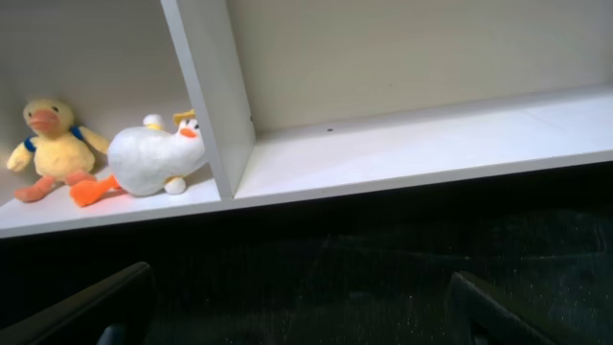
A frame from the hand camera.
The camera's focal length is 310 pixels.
**Tell me where the yellow plush duck is, measured from the fingertips: x, y, z in mm, camera axes x right, y down, z forward.**
(-323, -66, 297)

**Give the coordinates of the white plush goose relative to where the fingertips meet when the gripper is closed, in mm, camera axes x right, y down, z forward.**
(-164, -43, 228)

